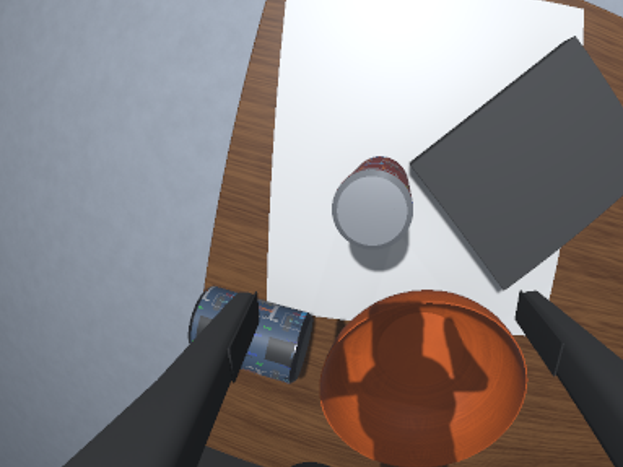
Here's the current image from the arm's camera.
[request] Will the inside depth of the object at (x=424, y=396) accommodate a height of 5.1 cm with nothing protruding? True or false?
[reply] true
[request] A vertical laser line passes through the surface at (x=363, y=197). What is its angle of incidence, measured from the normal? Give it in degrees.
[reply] 0°
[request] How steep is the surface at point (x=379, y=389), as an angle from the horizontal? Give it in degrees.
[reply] 39°
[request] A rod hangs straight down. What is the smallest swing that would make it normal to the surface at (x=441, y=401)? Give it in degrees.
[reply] 41°
